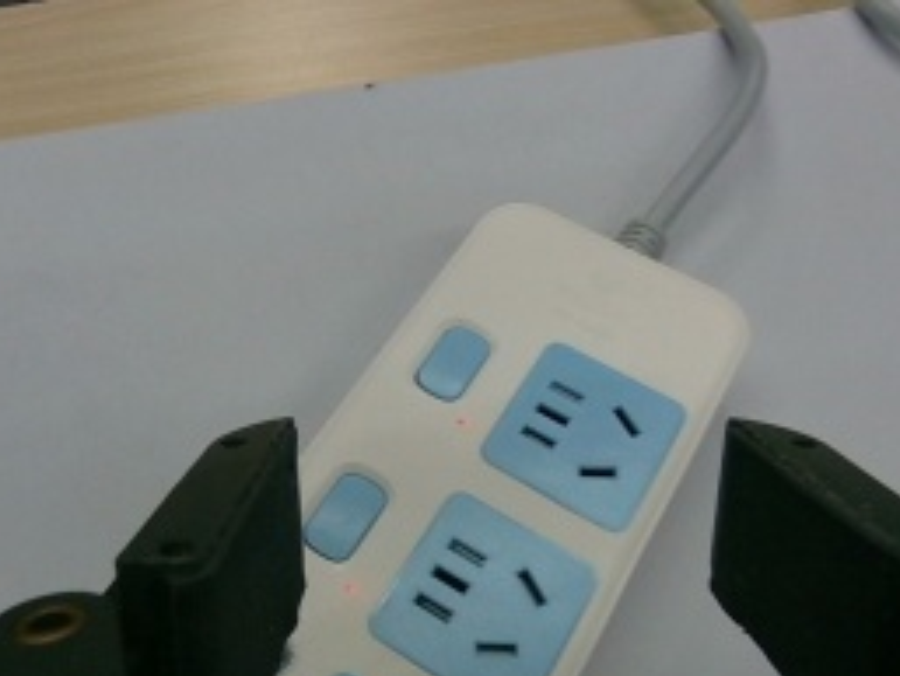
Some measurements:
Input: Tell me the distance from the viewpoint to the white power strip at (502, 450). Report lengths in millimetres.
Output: The distance from the camera to the white power strip at (502, 450) is 159 millimetres.
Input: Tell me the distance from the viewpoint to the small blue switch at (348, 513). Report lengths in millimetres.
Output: The distance from the camera to the small blue switch at (348, 513) is 153 millimetres.
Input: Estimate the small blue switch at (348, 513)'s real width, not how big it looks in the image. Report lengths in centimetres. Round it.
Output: To fit around the small blue switch at (348, 513), the fingers should spread 1 centimetre.
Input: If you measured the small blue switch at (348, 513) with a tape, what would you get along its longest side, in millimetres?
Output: The true length of the small blue switch at (348, 513), not its pixel size, is 18 millimetres.
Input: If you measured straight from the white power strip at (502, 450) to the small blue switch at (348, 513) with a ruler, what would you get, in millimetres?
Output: The estimated distance from the small blue switch at (348, 513) to the white power strip at (502, 450) is 34 millimetres.
